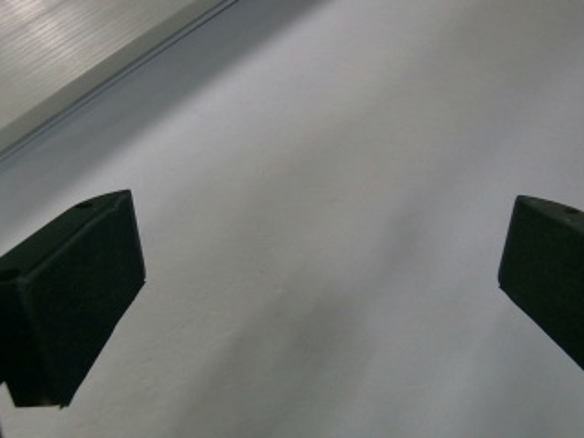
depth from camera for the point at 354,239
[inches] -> 6.0 in
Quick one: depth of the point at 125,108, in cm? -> 20.1 cm
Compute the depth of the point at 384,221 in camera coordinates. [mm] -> 156 mm
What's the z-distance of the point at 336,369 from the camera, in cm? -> 13.0 cm
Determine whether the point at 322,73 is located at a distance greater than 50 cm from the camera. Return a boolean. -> False
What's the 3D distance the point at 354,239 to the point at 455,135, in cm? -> 6.8 cm
